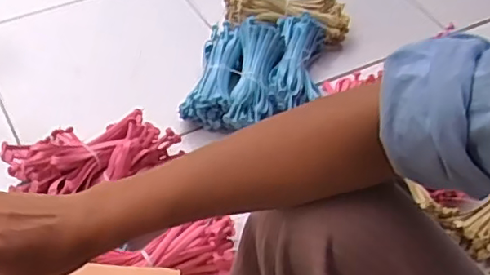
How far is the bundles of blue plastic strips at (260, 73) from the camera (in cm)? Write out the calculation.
Opposite edges: (188, 94), (320, 94)
Actual size ≈ 21.9 cm
Size in pixels = 320 − 188 = 132 px
Focal length ≈ 580 px
Distance from the camera = focal length × actual size ÷ size in pixels = 580 × 21.9 ÷ 132 = 96.2 cm
